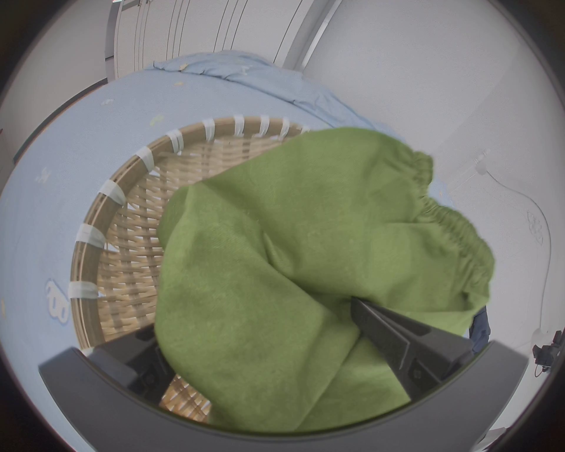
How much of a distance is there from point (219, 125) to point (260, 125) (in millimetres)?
39

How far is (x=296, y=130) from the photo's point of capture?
0.463ft

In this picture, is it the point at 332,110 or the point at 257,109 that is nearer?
the point at 257,109

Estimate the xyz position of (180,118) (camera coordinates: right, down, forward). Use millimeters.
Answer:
(-180, -189, 201)

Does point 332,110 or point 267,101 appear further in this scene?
point 332,110

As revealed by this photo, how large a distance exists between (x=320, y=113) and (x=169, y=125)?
42.1cm

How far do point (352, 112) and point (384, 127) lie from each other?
25.2cm

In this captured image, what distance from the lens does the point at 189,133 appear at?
0.096 metres

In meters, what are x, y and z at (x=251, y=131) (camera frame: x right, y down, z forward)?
(-0.030, -0.090, 0.128)

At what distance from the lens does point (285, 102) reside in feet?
1.253

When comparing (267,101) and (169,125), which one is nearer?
(169,125)

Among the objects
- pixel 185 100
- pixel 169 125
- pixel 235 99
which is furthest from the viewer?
pixel 235 99

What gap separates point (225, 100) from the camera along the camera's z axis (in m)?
0.277

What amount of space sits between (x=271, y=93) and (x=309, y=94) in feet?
0.394

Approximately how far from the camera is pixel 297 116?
352 mm

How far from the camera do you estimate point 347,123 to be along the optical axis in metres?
0.419

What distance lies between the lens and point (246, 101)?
30.6 cm

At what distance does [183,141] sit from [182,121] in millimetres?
182

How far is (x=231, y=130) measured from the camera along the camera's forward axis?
11.9cm

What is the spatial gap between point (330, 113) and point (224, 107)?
0.335m

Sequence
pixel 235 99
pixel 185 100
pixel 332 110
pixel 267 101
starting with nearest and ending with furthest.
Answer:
pixel 185 100
pixel 235 99
pixel 267 101
pixel 332 110

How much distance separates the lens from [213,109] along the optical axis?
24.4 centimetres

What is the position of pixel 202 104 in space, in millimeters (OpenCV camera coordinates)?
(-168, -253, 241)
